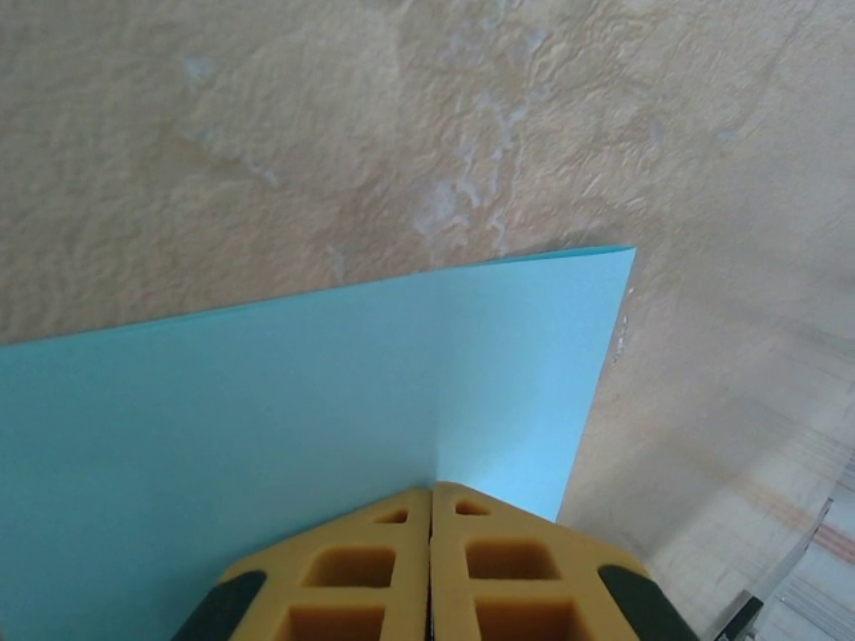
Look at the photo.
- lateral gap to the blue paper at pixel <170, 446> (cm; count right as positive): -2.9
